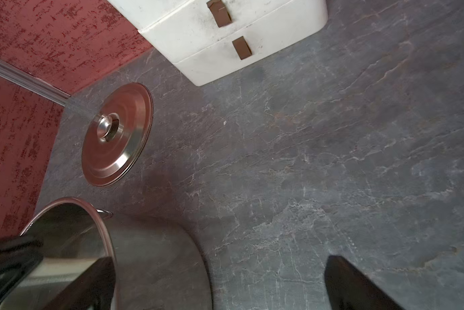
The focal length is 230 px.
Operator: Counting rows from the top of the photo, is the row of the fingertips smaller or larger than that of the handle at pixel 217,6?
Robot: Larger
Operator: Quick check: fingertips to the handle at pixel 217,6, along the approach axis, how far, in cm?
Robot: 29.8 centimeters
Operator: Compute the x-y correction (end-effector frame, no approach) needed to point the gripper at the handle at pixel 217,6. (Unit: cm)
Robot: Left 0.2 centimeters, up 10.4 centimeters
